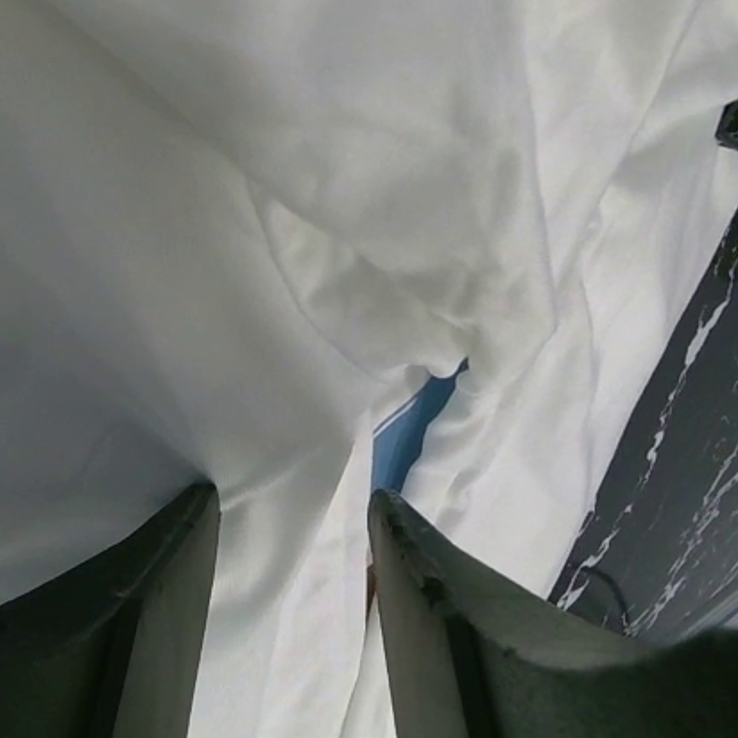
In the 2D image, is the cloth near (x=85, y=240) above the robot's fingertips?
yes
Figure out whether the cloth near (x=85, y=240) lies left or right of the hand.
left
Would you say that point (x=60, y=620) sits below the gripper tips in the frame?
yes
